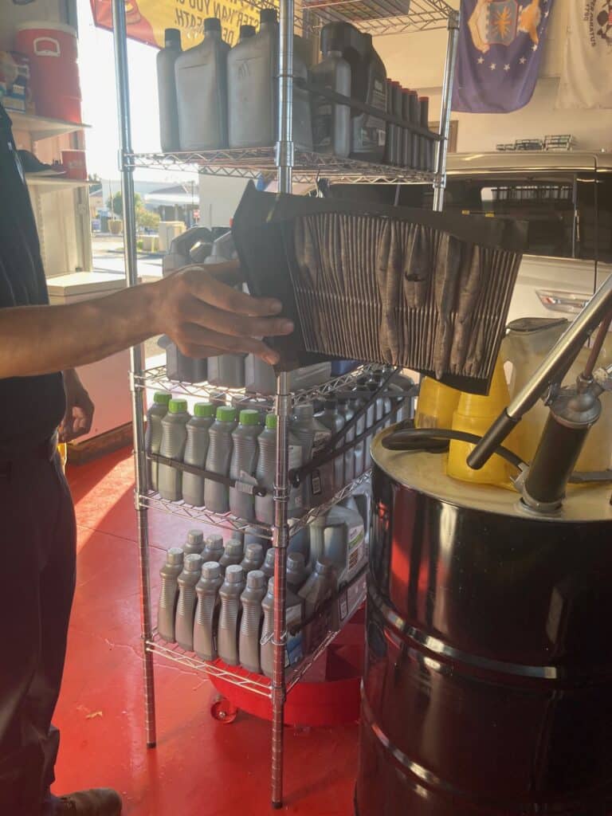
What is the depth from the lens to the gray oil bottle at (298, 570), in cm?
177.6
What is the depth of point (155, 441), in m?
1.737
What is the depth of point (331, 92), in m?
1.592
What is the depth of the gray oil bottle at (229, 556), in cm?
184.5
